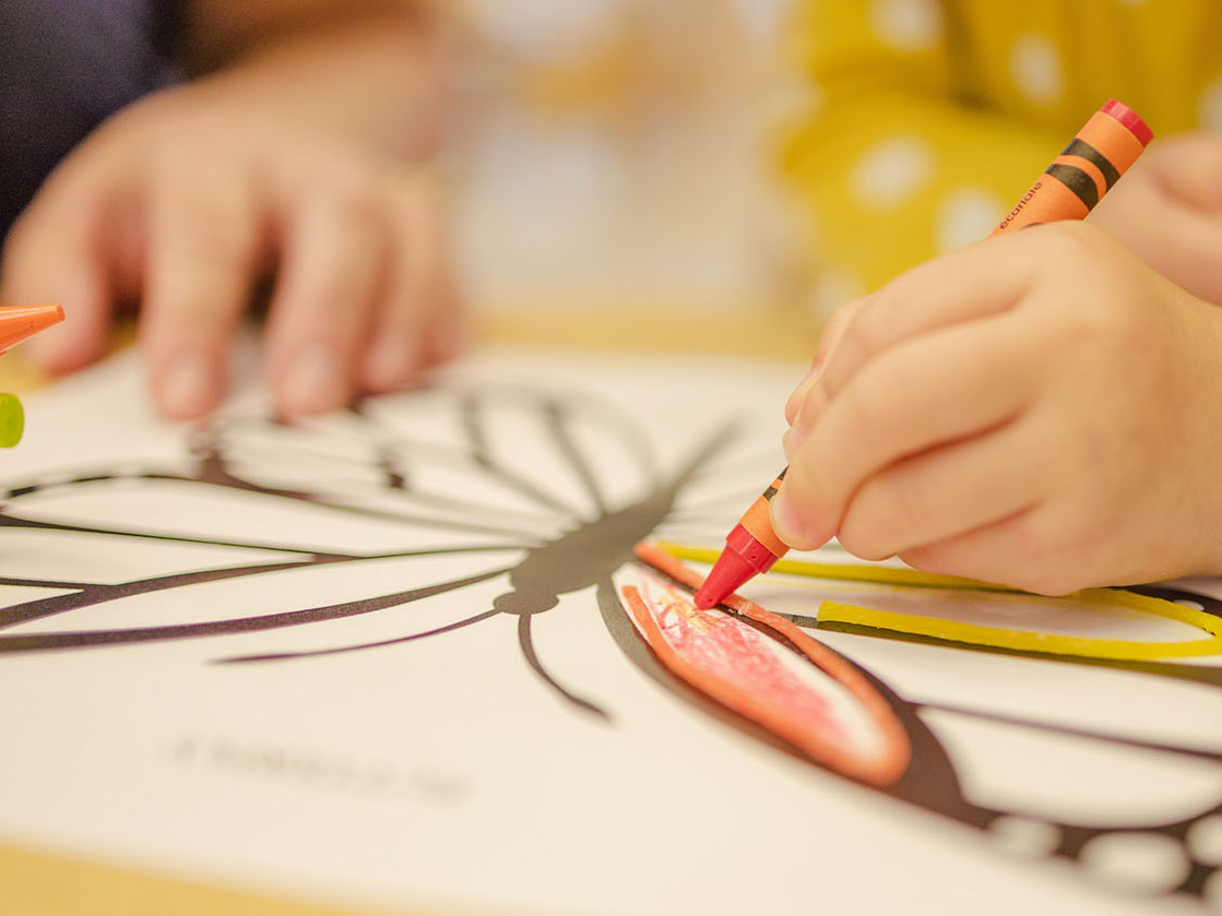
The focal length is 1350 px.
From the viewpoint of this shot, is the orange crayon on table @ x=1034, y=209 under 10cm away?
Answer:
No
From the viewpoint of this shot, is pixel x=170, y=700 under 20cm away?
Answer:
Yes
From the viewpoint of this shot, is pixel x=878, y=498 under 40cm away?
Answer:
Yes
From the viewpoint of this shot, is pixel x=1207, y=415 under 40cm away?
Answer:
Yes
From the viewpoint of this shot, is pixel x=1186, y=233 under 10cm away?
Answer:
No
